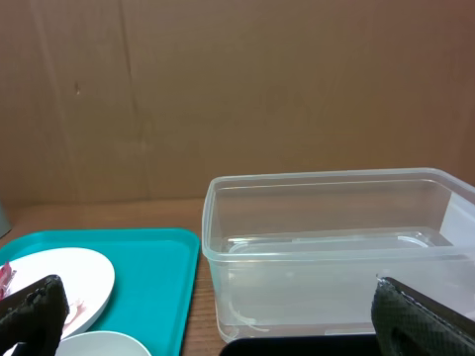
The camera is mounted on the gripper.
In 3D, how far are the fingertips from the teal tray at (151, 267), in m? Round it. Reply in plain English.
roughly 0.37 m

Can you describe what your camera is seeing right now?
A clear plastic bin sits on a brown wooden surface beside a teal tray holding white round dishware, with a plain brown panel behind and dark gripper fingers at the lower edges.

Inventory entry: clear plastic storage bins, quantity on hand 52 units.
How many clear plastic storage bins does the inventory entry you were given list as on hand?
The entry lists 52 units on hand.

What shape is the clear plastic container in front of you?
Rectangular with rounded corners

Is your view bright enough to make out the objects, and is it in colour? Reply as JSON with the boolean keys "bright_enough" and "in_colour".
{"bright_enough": true, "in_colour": true}

